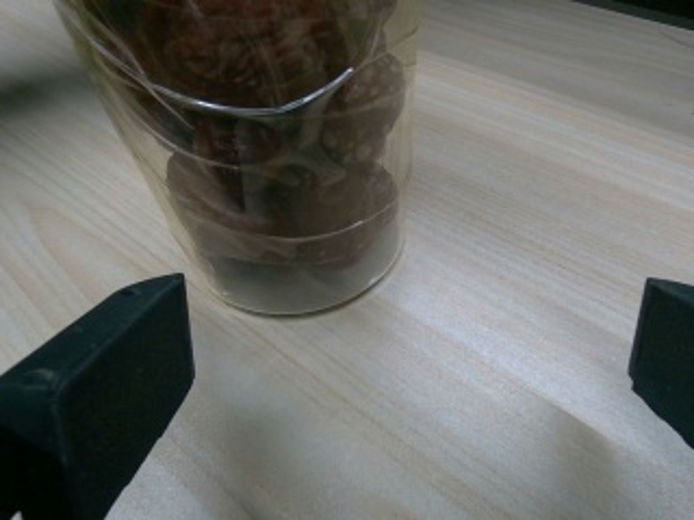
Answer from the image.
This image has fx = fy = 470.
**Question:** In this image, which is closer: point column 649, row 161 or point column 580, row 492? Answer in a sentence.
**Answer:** Looking at point column 649, row 161 and point column 580, row 492, the camera sits closer to point column 580, row 492.

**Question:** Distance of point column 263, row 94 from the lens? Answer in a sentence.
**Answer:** Point column 263, row 94 appears at a camera distance of 7.7 cm.

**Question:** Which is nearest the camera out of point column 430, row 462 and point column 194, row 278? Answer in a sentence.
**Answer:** Between point column 430, row 462 and point column 194, row 278, the lens is nearest to point column 430, row 462.

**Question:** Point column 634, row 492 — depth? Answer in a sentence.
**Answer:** Relative to the camera, point column 634, row 492 sits at a depth of 9.4 cm.

